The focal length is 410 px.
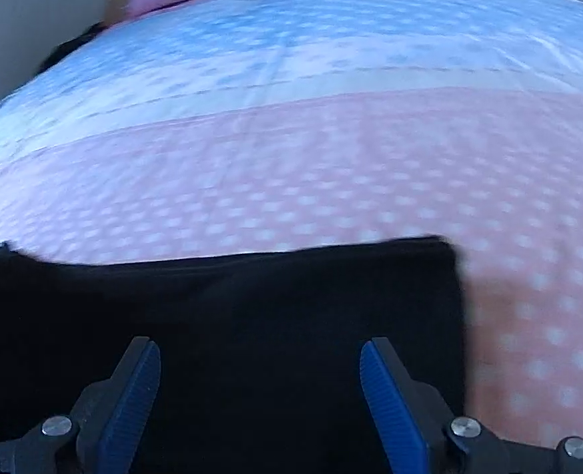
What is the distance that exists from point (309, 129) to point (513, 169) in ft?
0.585

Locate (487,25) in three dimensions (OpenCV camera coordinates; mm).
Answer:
(334, -348, 565)

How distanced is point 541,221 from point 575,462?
19.7 cm

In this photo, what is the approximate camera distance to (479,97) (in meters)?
0.361

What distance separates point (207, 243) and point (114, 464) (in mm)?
200

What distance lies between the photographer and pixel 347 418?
14.7cm

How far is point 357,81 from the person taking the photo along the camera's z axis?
42.9 centimetres

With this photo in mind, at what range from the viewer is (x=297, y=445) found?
144 mm

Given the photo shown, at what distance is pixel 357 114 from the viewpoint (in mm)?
366

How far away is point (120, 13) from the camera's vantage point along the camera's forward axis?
1.776m

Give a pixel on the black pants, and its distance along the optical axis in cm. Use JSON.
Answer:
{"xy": [253, 313], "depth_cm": 19.3}

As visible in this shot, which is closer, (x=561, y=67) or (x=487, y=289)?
(x=487, y=289)

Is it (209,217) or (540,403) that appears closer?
(540,403)

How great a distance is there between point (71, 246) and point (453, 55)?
48.1cm

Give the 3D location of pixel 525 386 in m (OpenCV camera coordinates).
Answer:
(0.104, 0.064, 0.151)

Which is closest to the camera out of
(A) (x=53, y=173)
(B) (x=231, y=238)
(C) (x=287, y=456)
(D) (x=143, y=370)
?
(D) (x=143, y=370)

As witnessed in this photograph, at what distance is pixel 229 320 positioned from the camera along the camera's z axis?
193 millimetres

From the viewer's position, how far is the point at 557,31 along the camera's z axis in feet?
1.764
